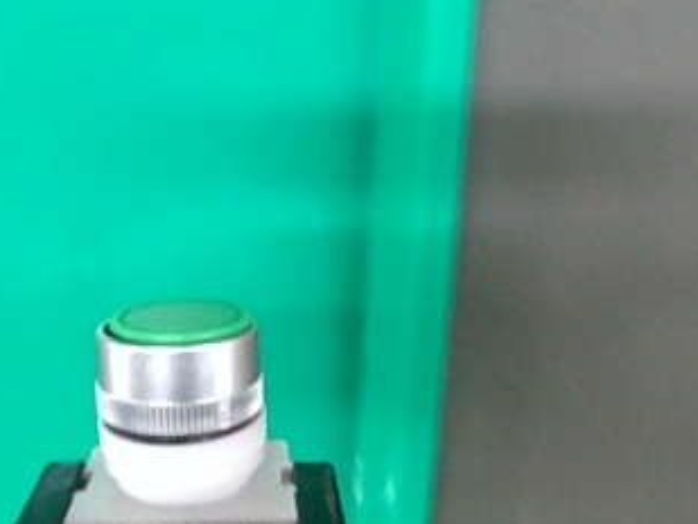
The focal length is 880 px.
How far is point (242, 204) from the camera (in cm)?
32.5
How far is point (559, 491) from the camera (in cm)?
36.0
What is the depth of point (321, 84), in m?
0.311
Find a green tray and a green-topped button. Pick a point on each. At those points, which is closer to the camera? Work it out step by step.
Green tray: at (30, 57), depth ≈ 31.0 cm
Green-topped button: at (181, 321), depth ≈ 14.7 cm
Compare the depths: 14.7 < 31.0
Closer to the camera: green-topped button
